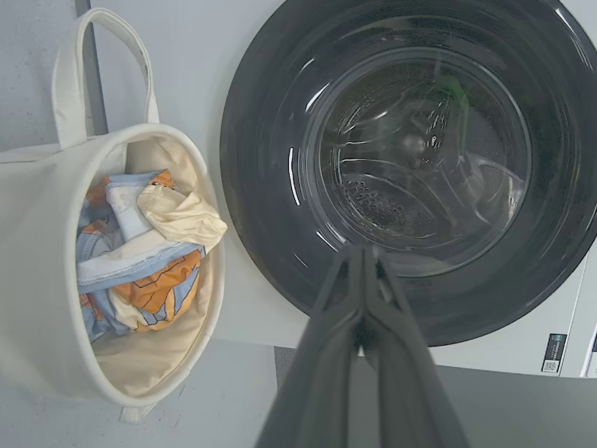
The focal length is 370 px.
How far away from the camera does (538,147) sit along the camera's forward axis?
450 mm

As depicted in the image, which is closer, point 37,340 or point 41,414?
point 37,340

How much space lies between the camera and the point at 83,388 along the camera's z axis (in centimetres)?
38.5

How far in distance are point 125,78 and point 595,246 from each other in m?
0.726

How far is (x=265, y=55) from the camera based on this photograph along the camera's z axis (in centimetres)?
50.3

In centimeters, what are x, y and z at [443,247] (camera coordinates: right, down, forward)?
(21.9, 3.6, 53.7)

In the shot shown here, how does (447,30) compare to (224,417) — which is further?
(224,417)

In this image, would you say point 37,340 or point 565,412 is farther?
point 565,412

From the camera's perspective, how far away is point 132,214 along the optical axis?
19.33 inches

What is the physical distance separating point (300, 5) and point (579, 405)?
153.3 cm

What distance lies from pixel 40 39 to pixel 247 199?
0.372m

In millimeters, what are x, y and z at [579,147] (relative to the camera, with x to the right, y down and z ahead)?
(349, -98, 410)

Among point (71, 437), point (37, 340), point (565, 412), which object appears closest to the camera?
point (37, 340)

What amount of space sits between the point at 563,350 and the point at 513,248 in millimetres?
198

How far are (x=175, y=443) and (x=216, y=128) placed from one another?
796 mm

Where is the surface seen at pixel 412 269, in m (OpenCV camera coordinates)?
(0.177, 0.071, 0.558)

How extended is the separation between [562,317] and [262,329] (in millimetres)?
486

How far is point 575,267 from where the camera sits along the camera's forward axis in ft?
1.426

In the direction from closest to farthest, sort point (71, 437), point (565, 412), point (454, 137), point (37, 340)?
point (37, 340)
point (454, 137)
point (71, 437)
point (565, 412)

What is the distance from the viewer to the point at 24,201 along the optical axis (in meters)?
0.376

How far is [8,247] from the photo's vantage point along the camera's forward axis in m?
0.382

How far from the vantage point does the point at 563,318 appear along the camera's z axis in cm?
49.6

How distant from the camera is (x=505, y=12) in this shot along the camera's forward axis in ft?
1.359
